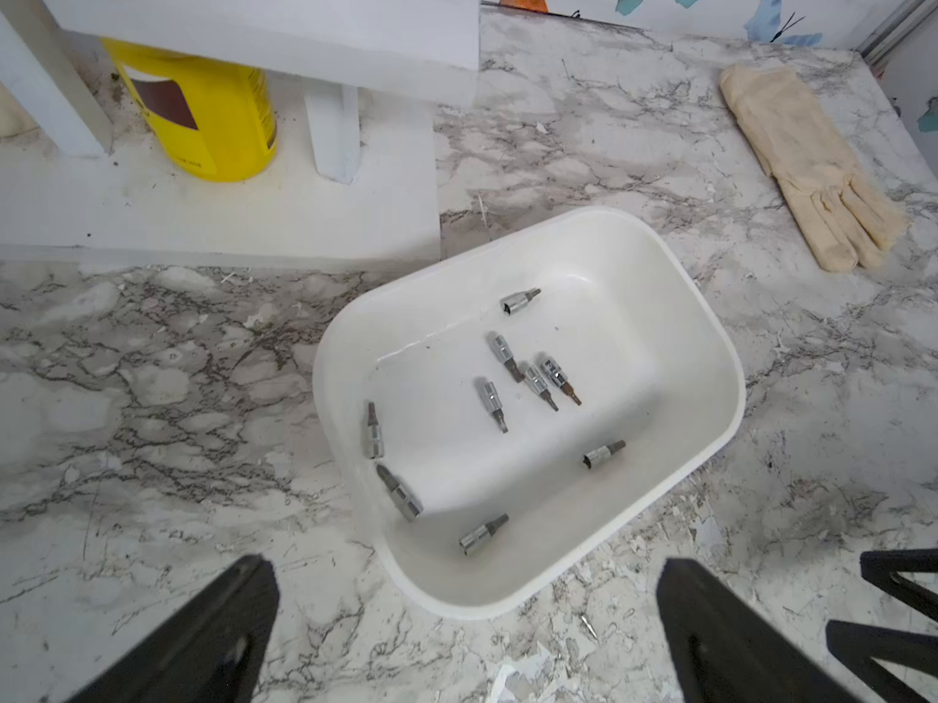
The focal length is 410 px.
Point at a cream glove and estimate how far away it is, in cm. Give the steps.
Pixel: (851, 222)
Edge pixels: (730, 66), (880, 263)
Size in pixels = √((880 − 730)² + (263 − 66)²) = 248 px
Real size ≈ 24.5 cm
Depth = focal length × real size / size in pixels = 410 × 24.5 / 248 = 40.5 cm
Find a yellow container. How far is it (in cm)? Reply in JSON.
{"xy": [201, 100], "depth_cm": 21.9}
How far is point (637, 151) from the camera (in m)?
0.401
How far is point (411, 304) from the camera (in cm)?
25.6
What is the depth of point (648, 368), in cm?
32.4
